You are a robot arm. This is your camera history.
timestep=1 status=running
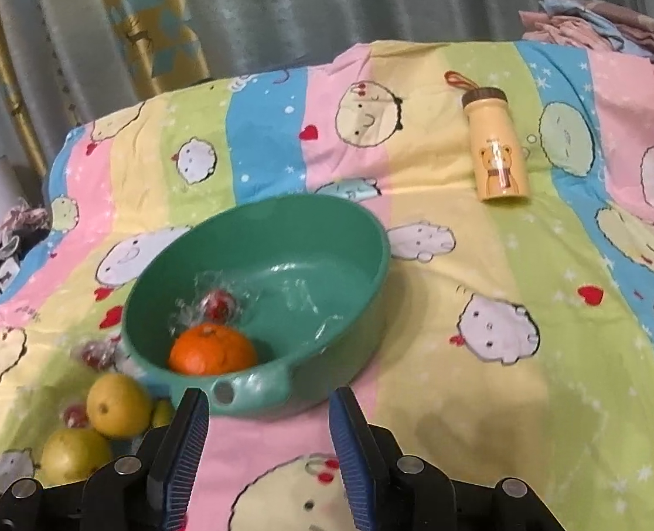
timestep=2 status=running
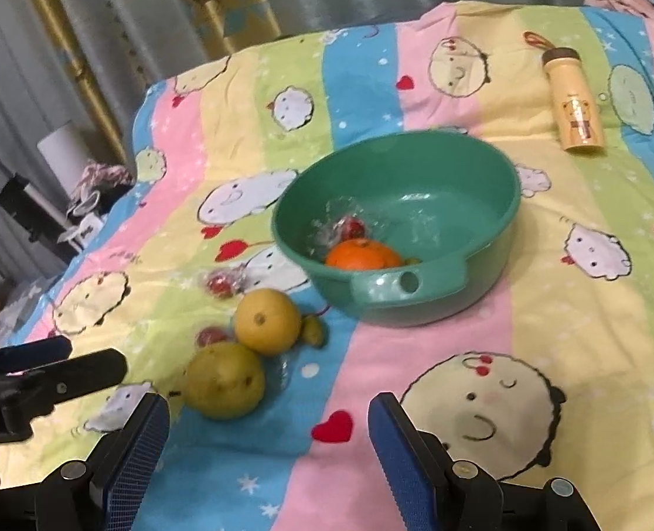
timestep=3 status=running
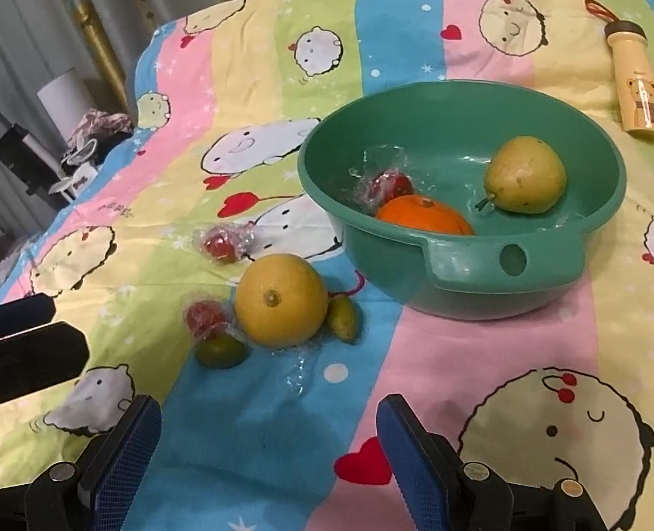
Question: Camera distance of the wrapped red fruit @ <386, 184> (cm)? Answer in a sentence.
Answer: Its depth is about 25.2 centimeters.

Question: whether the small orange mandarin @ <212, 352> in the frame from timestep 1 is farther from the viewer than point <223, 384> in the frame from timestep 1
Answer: Yep

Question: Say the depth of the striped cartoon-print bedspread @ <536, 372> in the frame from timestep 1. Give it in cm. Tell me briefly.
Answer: Maybe 21.8 centimeters.

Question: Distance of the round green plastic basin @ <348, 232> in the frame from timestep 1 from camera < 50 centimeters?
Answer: Yep

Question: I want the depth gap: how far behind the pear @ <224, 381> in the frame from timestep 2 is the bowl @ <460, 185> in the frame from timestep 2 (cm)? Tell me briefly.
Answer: 12.0 centimeters.

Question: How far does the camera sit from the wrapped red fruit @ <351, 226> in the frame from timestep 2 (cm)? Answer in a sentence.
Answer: It's about 33.7 centimeters away.

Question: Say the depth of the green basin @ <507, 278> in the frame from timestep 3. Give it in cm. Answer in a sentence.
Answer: I'd estimate 12.5 centimeters.

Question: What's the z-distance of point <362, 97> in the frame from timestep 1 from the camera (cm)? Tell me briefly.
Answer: Depth: 45.2 centimeters.

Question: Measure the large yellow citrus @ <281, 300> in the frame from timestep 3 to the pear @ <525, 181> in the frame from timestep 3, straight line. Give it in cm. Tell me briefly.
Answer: About 18.2 centimeters.

